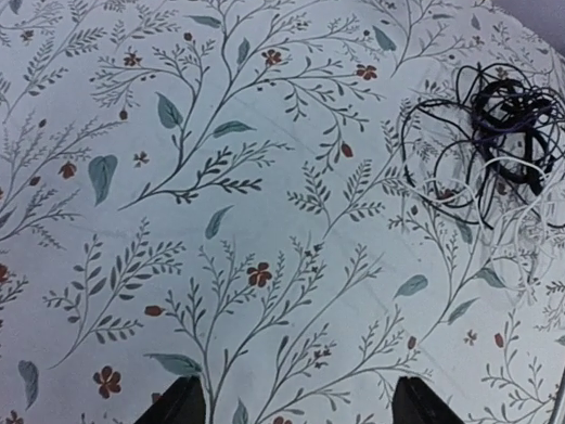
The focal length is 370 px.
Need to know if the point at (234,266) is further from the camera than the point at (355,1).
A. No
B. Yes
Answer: A
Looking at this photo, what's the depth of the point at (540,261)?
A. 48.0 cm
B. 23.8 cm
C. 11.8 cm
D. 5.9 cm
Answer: B
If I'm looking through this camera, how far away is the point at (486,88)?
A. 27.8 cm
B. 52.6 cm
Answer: A
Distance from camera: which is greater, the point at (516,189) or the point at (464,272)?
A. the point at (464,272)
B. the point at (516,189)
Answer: B
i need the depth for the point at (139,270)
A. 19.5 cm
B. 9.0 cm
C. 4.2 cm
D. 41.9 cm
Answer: A
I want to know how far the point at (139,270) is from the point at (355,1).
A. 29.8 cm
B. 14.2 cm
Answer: A
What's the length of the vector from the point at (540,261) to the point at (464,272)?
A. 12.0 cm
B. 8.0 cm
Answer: B
